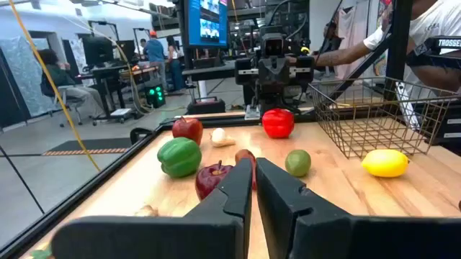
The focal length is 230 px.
- Placing cropped thumbnails of the yellow lemon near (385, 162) and the small green fruit near (297, 161) side by side in their original left-to-right order, which would be at the right end, the yellow lemon or the small green fruit near (297, 161)?
- The yellow lemon.
- Moving from the small green fruit near (297, 161) to the yellow lemon, does the horizontal pixel coordinate increase?
- Yes.
